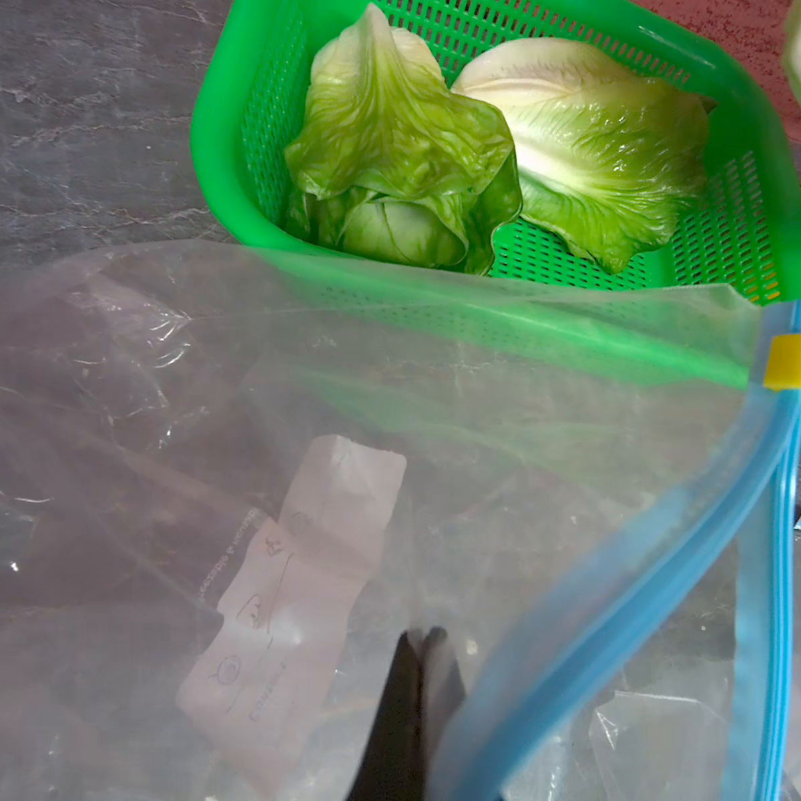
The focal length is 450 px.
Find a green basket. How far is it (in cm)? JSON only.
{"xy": [741, 243], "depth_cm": 33.3}
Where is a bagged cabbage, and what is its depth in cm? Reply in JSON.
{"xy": [398, 159], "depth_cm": 21.4}
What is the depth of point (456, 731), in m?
0.068
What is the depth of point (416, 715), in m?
0.071
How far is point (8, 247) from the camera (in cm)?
25.5
